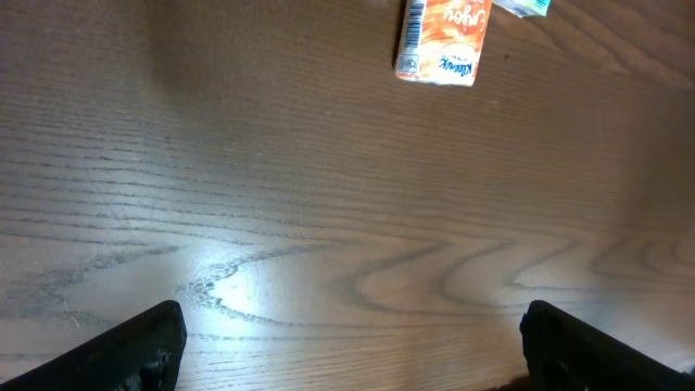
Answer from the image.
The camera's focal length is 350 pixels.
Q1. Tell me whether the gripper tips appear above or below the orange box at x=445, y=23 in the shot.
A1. Below.

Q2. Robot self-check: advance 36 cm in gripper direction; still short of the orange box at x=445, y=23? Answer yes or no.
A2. No.

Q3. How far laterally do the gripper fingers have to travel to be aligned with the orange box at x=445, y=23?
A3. Right 61 mm.

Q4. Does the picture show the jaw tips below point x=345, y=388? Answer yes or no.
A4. No.

